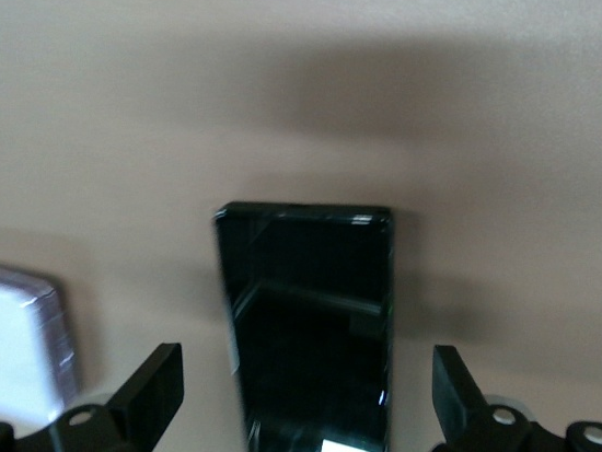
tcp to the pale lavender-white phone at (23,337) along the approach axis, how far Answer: 4.4 centimeters
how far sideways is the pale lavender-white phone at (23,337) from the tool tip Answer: Left: 14.5 centimeters
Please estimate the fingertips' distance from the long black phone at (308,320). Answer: 1.3 centimeters
